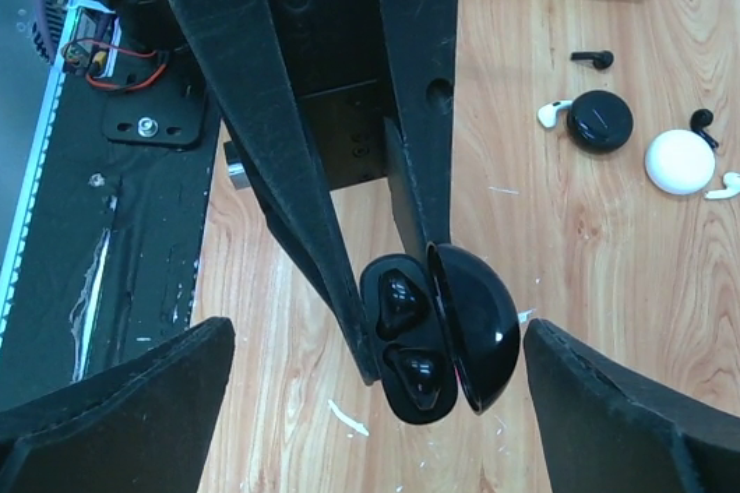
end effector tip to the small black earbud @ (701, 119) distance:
0.377 m
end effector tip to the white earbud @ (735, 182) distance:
0.370 m
